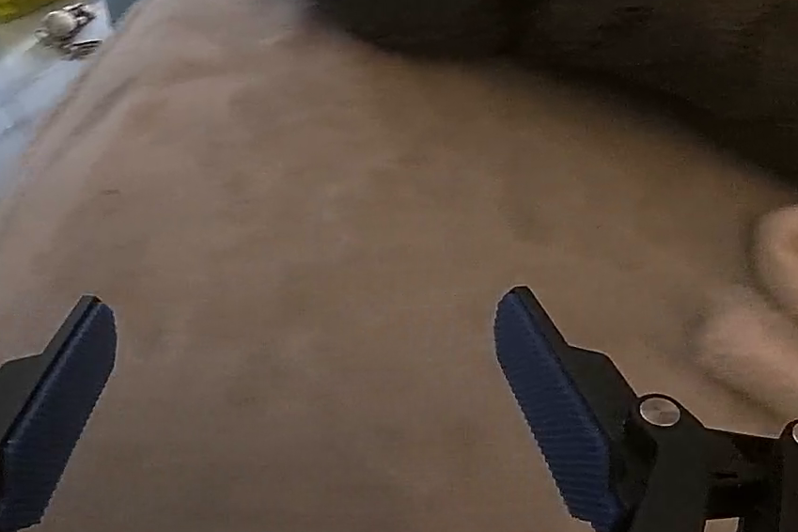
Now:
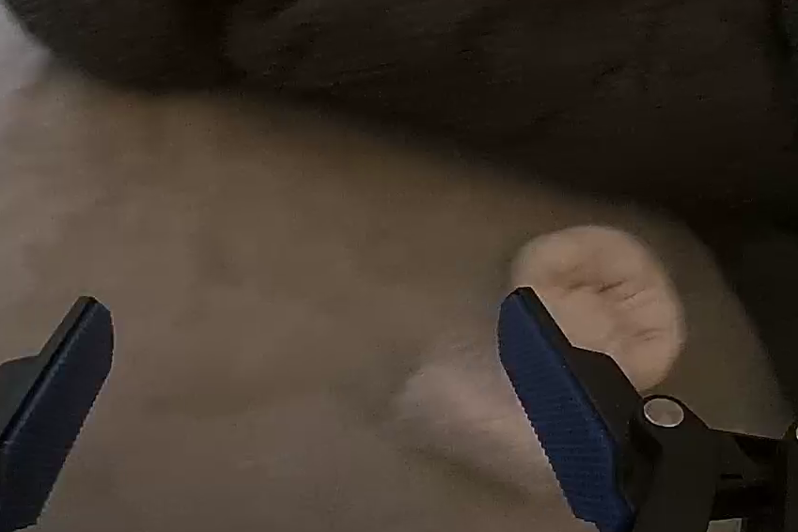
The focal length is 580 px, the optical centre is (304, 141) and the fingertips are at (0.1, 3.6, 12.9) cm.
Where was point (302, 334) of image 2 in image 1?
[609, 288]
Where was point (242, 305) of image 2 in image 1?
[552, 262]
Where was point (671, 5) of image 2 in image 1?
out of view
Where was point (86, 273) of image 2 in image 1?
[405, 229]
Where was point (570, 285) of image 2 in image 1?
out of view
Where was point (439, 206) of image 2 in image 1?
[690, 180]
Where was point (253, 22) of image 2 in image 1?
out of view
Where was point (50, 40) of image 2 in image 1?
out of view
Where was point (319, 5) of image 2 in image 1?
out of view
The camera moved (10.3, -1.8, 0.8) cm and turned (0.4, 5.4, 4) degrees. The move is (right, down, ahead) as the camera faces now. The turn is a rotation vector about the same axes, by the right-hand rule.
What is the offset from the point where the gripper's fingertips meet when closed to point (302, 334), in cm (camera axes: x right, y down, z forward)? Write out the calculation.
Match in image 1: (609, 288)
Lens distortion: too large to triangulate
Estimated depth: about 19.3 cm
Right of the camera: about -0.1 cm
Down from the camera: about 6.7 cm
Offset = (right, down, depth) - fingertips = (-0.1, 6.7, 19.3) - (0.1, 3.6, 12.9) = (-0.2, 3.1, 6.4) cm
Between the fingers? no
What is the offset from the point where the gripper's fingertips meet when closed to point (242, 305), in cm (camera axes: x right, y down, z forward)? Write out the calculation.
Match in image 1: (552, 262)
Lens distortion: too large to triangulate
Estimated depth: about 20.1 cm
Right of the camera: about -2.2 cm
Down from the camera: about 5.9 cm
Offset = (right, down, depth) - fingertips = (-2.2, 5.9, 20.1) - (0.1, 3.6, 12.9) = (-2.3, 2.3, 7.2) cm
Between the fingers? no
